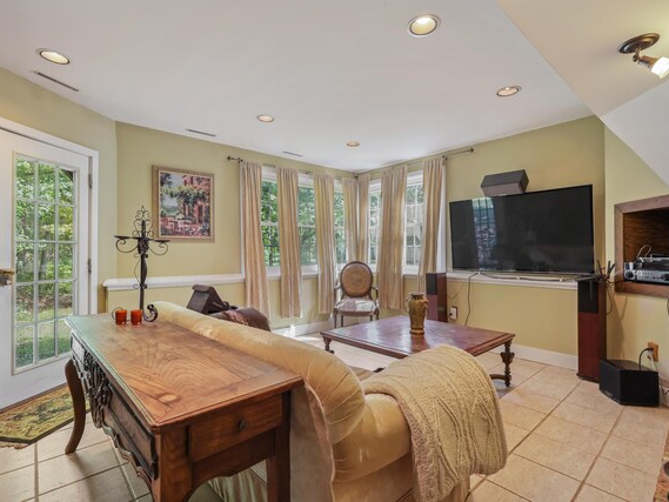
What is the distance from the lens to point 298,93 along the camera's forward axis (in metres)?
2.71

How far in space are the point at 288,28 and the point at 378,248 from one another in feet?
11.1

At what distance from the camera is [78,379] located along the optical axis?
1.91 meters

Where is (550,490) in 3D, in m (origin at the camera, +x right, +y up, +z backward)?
(1.05, -1.16, -1.65)

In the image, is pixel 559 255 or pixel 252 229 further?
pixel 252 229

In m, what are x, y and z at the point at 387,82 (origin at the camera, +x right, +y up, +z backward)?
(0.39, 1.25, -2.52)

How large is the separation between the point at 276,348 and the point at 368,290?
141 inches

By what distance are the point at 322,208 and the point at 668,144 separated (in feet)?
11.8

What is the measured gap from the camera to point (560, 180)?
3400mm

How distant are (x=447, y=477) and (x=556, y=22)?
5.64 ft

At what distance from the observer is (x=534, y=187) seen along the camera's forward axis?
11.7ft

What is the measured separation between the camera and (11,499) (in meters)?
1.62

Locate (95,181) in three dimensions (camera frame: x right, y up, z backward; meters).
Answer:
(-2.19, 0.64, -3.11)

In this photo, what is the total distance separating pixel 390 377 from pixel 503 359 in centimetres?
204

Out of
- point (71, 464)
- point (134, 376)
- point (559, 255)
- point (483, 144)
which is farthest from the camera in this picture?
point (483, 144)

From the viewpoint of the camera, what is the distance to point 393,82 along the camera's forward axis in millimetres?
2522

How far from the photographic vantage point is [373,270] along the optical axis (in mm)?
5224

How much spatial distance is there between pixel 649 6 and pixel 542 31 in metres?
0.32

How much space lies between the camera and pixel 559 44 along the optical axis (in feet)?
4.74

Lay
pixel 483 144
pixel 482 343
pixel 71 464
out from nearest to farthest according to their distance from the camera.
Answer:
pixel 71 464 → pixel 482 343 → pixel 483 144

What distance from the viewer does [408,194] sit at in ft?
15.8

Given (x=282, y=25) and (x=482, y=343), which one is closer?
(x=282, y=25)

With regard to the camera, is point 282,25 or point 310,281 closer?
point 282,25
